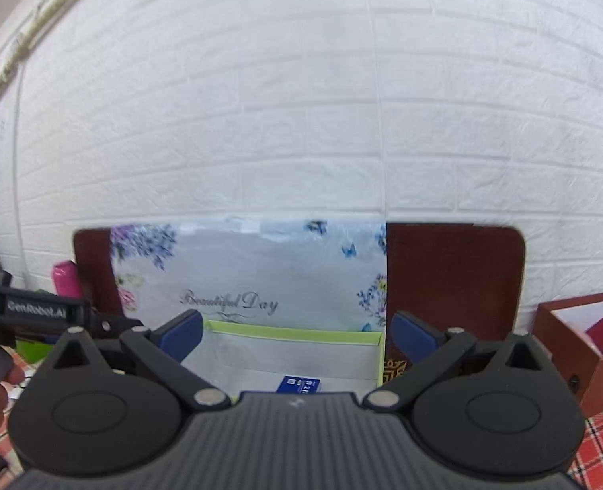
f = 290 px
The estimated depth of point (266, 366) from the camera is 45 centimeters.
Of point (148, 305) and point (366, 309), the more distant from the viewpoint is point (148, 305).
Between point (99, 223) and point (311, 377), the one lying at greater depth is point (99, 223).
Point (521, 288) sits 35 centimeters from the camera.
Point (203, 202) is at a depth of 45 centimeters.
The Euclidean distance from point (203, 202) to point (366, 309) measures 30 centimeters.
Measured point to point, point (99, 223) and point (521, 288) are 77 centimeters apart.
